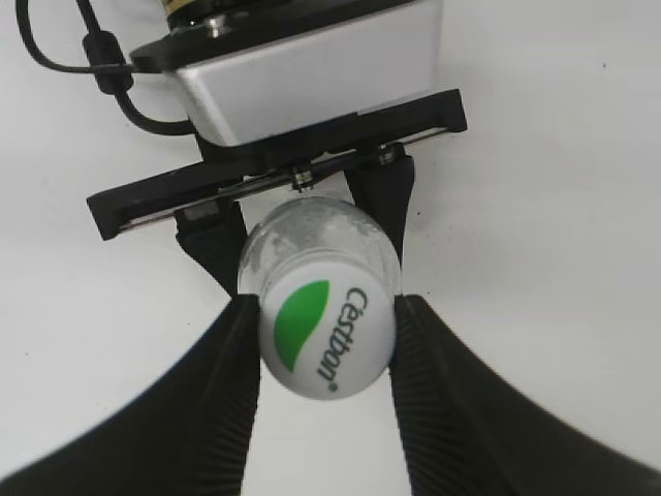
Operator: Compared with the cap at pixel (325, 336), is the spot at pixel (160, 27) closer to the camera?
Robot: no
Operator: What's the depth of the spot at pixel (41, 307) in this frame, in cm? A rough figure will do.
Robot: Around 28 centimeters.
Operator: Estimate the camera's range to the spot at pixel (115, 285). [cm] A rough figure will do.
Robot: It's roughly 28 centimeters from the lens.
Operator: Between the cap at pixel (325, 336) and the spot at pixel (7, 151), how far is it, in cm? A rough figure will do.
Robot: roughly 24 centimeters
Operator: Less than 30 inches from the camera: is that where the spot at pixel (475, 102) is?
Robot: yes
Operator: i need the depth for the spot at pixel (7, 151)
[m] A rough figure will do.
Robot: 0.27 meters.
